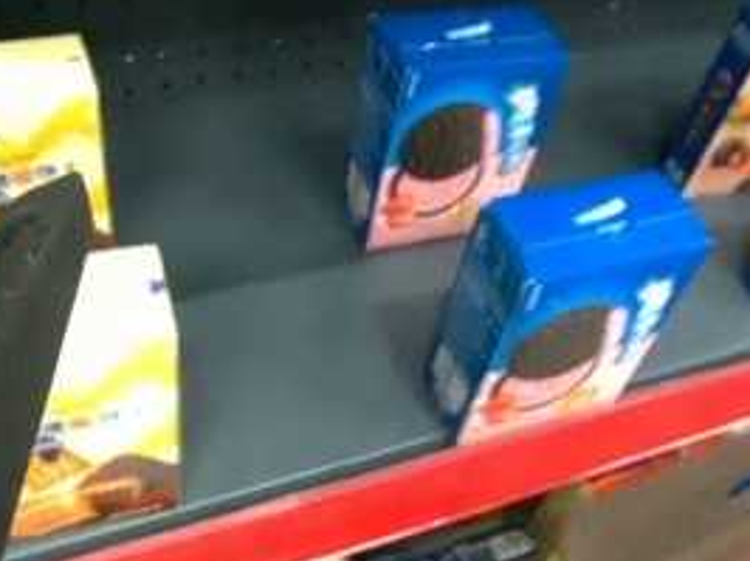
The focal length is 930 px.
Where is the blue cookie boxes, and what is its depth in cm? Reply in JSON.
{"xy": [562, 300], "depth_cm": 41.6}
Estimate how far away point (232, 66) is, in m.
0.680
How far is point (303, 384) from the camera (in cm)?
51.5
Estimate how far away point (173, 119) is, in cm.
66.0
